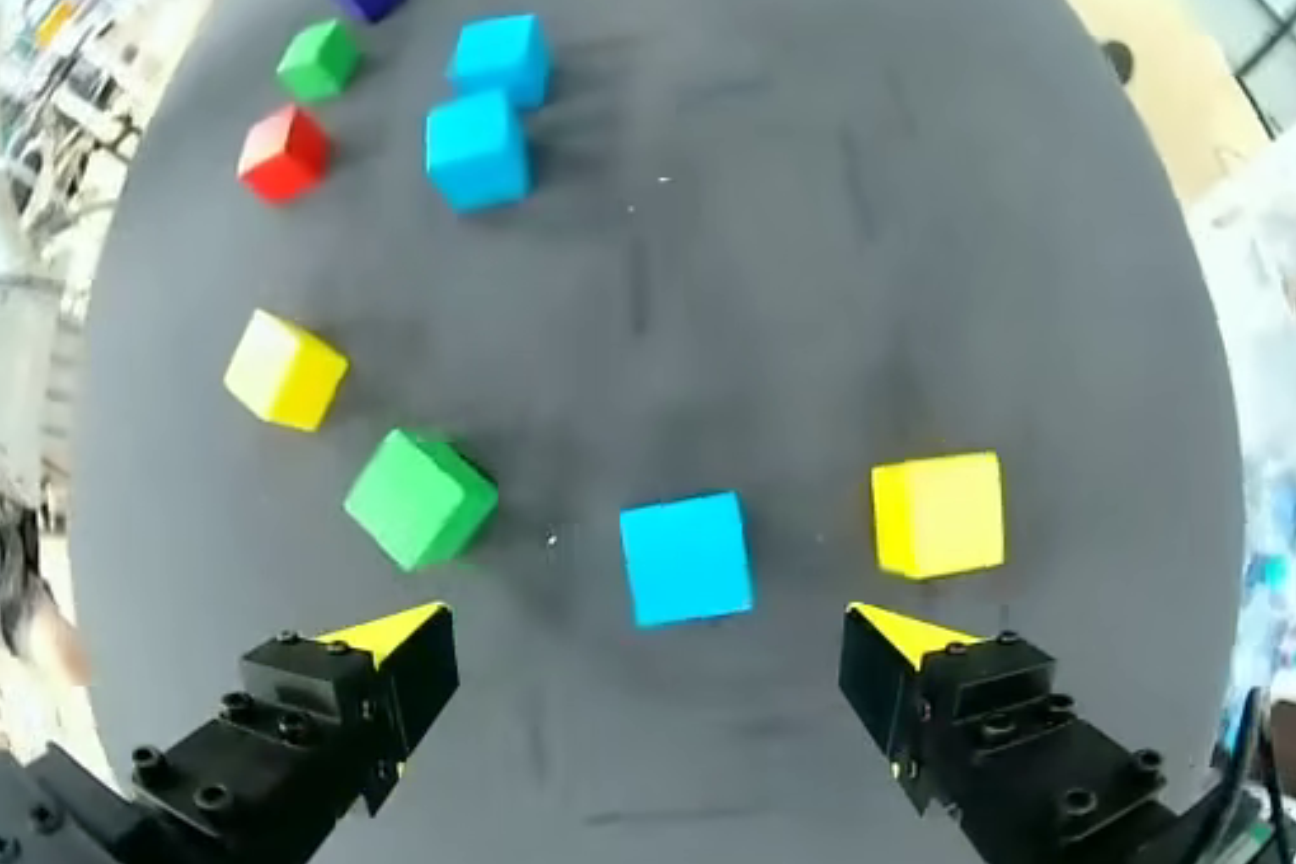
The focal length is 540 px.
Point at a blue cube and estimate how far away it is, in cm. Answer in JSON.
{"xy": [689, 557], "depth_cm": 13.0}
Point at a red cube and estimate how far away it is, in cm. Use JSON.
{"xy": [283, 153], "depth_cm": 16.0}
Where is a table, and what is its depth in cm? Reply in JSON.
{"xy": [905, 214], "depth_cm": 17.4}
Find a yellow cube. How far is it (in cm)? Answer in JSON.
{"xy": [936, 514], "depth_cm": 13.0}
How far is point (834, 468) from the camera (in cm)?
16.2
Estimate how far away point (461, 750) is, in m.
0.153
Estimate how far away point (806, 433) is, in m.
0.164
